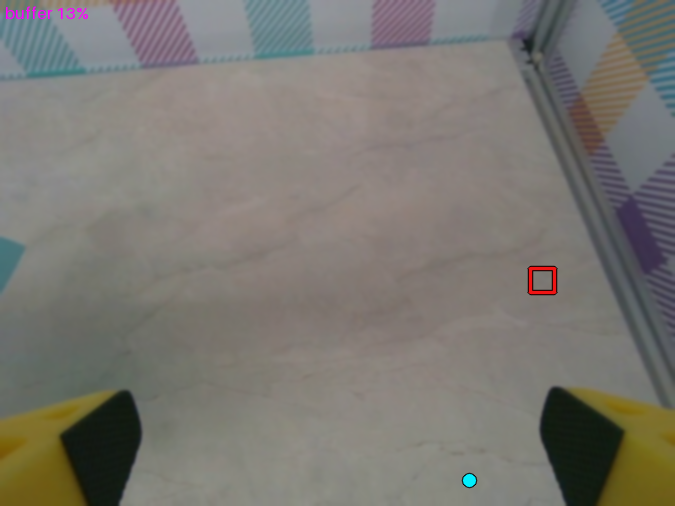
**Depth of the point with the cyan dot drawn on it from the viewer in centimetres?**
About 33.4 cm from the camera.

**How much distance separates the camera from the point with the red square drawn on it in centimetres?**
Roughly 41.6 cm from the viewpoint.

